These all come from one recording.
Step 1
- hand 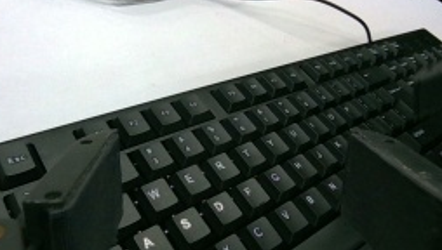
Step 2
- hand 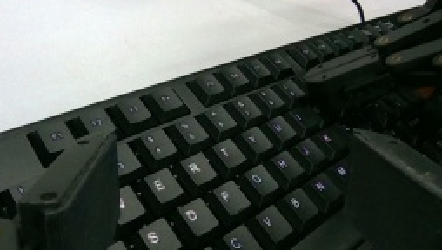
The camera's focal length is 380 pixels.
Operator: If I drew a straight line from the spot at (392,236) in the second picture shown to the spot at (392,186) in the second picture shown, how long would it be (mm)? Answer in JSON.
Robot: {"result_mm": 11}
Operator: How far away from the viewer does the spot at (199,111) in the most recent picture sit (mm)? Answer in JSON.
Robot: {"result_mm": 195}
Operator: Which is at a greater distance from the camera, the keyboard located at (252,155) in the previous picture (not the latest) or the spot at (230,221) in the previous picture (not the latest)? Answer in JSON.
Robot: {"result": "keyboard located at (252,155) in the previous picture (not the latest)"}
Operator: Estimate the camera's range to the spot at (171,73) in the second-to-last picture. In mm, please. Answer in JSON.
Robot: {"result_mm": 260}
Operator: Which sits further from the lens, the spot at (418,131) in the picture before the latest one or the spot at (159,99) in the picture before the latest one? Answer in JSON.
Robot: {"result": "spot at (418,131) in the picture before the latest one"}
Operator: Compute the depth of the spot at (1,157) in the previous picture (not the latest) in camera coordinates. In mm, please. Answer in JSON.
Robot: {"result_mm": 153}
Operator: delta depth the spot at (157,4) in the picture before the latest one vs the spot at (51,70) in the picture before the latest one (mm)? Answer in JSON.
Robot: {"result_mm": 91}
